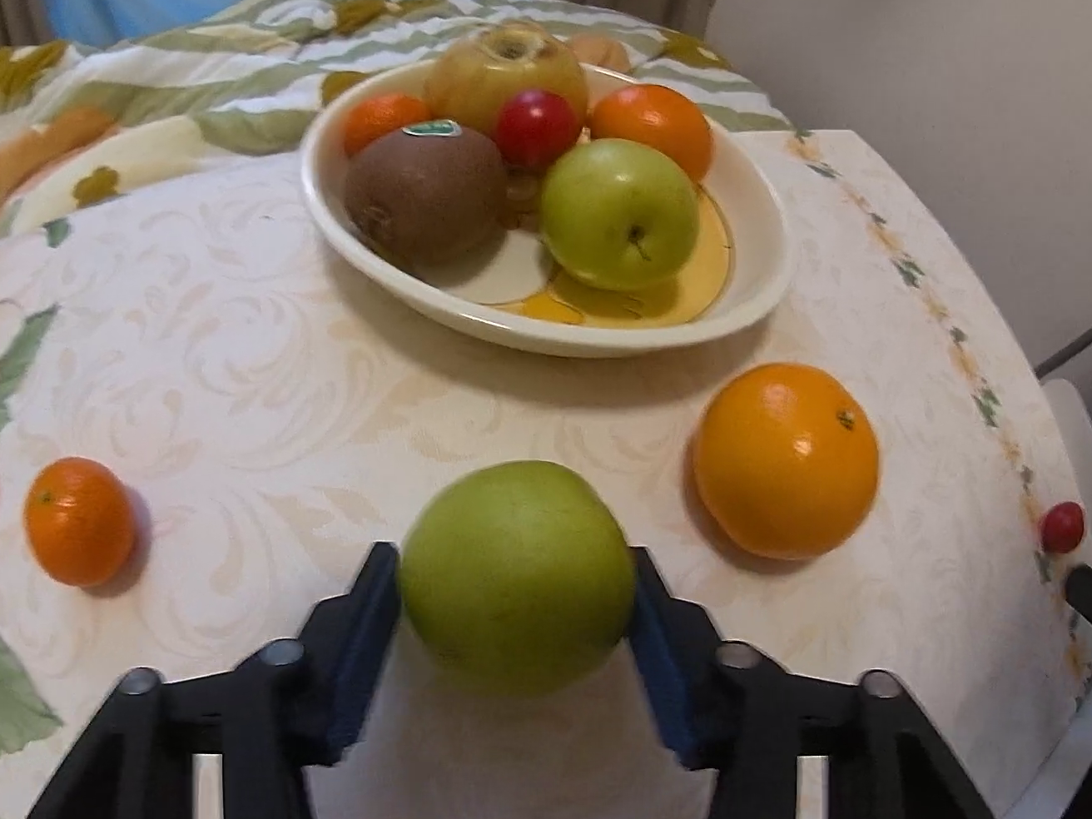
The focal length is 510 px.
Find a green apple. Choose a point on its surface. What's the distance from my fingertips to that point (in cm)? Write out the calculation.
Where the fingertips would meet: pixel (511, 558), depth: about 13.1 cm
Green apple: pixel (516, 578), depth: about 8.8 cm
Forward = object depth - fingertip depth = 8.8 - 13.1 = -4.3 cm
Right of the fingertips: about 0.1 cm
Down from the fingertips: about -0.7 cm
Distance = sqrt(forward^2 + right^2 + down^2) = sqrt((-4.3)^2 + 0.1^2 + (-0.7)^2) = 4.4 cm
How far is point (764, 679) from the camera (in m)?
0.067
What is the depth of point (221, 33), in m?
0.577
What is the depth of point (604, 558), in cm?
9.3
